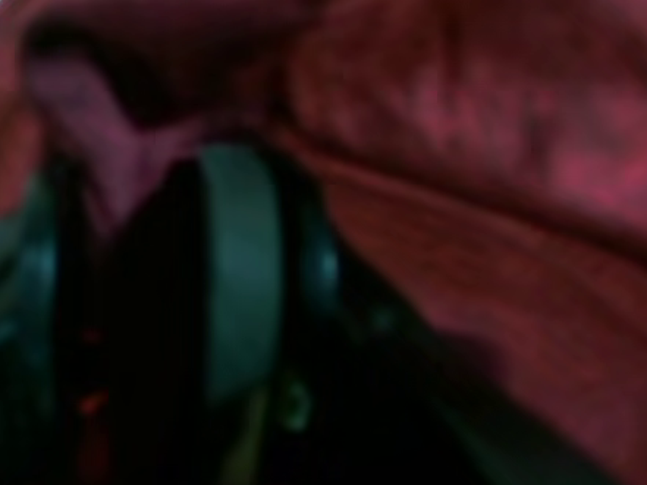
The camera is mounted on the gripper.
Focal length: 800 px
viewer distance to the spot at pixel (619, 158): 0.133 m.
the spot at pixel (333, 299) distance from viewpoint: 0.093 m.
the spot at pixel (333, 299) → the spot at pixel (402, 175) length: 0.041 m.
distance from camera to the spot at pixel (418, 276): 0.129 m.
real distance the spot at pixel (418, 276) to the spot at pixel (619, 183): 0.034 m.
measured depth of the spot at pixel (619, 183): 0.133 m.
